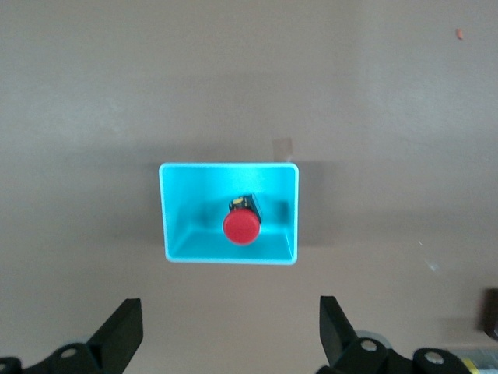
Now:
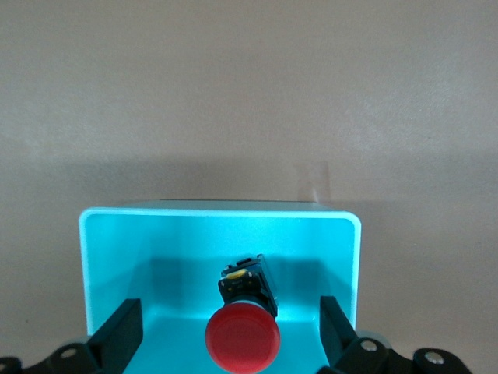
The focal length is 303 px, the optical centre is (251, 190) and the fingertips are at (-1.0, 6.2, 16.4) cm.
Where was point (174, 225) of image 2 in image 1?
[202, 176]
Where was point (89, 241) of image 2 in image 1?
[163, 182]
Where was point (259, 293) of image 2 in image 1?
[249, 207]
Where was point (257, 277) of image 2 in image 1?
[249, 202]
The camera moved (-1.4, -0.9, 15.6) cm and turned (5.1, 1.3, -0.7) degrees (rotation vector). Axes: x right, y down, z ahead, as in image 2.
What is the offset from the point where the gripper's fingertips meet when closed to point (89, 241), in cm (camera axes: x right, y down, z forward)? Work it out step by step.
Match in image 1: (163, 182)
Lens distortion: small
Without the rotation = (163, 182) rotated by (-5.1, -1.3, 0.7) degrees = (155, 208)
Shift in x = 155 − 89 = 66 px
Pixels from centre = 155 − 251 = -96 px
Depth = (focal length × move right − pixels from centre × move ahead) / shift = (303 × (-1.4) − (-96) × 15.6) / 66 = (-424.2 − (-1497.6)) / 66 = 1073.4 / 66 = 16.3 cm
Right of the camera = (x − centre x) × depth / focal length = (89 − 251) × 16.3 / 303 = -8.7 cm
Down from the camera = (y − centre y) × depth / focal length = (241 − 190) × 16.3 / 303 = 2.7 cm
From the fingertips = (right, down, depth) − fingertips = (-8.7, 2.7, 16.3) − (-1.0, 6.2, 16.4) = (-7.7, -3.5, -0.1) cm
Is that point where the fingertips would close? no
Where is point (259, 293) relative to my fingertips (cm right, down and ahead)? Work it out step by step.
Match in image 1: (249, 207)
Lens distortion: small
Without the rotation = (249, 207) rotated by (-5.1, -1.3, 0.7) degrees = (242, 234)
Shift in y = 234 − 293 = -59 px
Pixels from centre = 234 − 190 = 44 px
Depth = (focal length × move down − pixels from centre × move ahead) / shift = (303 × (-0.9) − 44 × 15.6) / (-59) = (-272.7 − 686.4) / (-59) = -959.1 / (-59) = 16.3 cm
Right of the camera = (x − centre x) × depth / focal length = (259 − 251) × 16.3 / 303 = 0.4 cm
Down from the camera = (y − centre y) × depth / focal length = (293 − 190) × 16.3 / 303 = 5.5 cm
From the fingertips = (right, down, depth) − fingertips = (0.4, 5.5, 16.3) − (-1.0, 6.2, 16.4) = (1.4, -0.7, -0.1) cm
Is that point where the fingertips would close? yes
